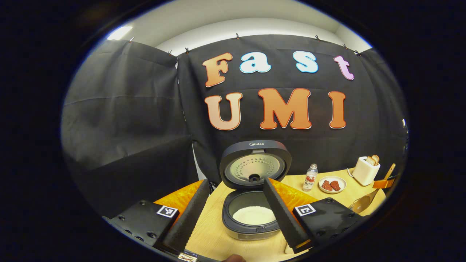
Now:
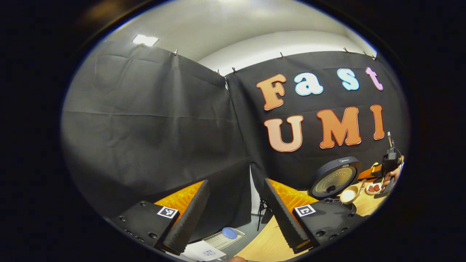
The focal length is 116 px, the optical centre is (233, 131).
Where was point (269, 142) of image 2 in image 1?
[209, 119]
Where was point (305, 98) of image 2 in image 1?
[248, 76]
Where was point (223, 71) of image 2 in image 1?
[176, 52]
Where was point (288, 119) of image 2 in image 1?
[227, 96]
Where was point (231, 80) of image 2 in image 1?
[182, 59]
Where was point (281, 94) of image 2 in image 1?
[224, 71]
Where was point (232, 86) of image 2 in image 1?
[182, 65]
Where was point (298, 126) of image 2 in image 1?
[236, 103]
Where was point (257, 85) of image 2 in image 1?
[203, 63]
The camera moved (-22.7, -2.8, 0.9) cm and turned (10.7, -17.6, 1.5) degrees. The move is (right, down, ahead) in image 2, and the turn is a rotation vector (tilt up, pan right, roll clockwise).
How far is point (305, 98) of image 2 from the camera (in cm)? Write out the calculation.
Same point in image 1: (248, 76)
Lens distortion: too large to triangulate
Depth by eye ≈ 75.9 cm
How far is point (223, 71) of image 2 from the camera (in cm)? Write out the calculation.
Same point in image 1: (176, 52)
Lens distortion: too large to triangulate
Depth by eye ≈ 122.6 cm
